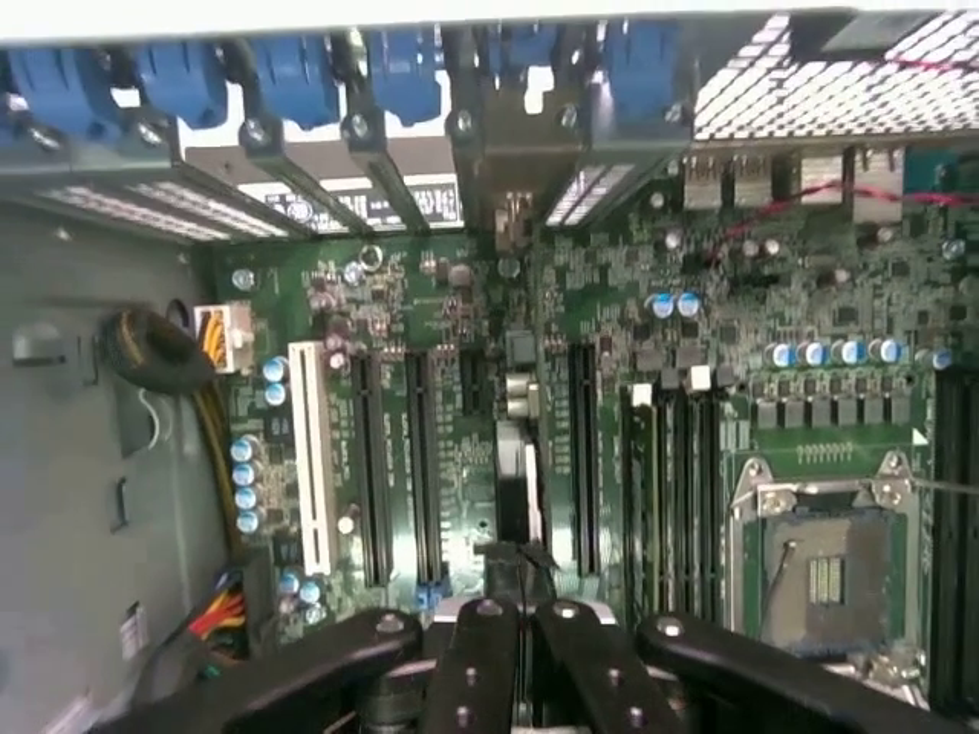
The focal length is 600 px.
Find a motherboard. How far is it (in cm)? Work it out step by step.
Pixel: (681, 396)
Edge pixels: (228, 391), (933, 415)
Size in pixels = √((933 - 228)² + (415 - 391)²) = 705 px
Physical size ≈ 27.4 cm
Distance from the camera = focal length × physical size / size in pixels = 600 × 27.4 / 705 = 23.3 cm
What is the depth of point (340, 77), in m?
0.11
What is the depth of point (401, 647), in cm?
9.5
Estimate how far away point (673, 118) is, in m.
0.12
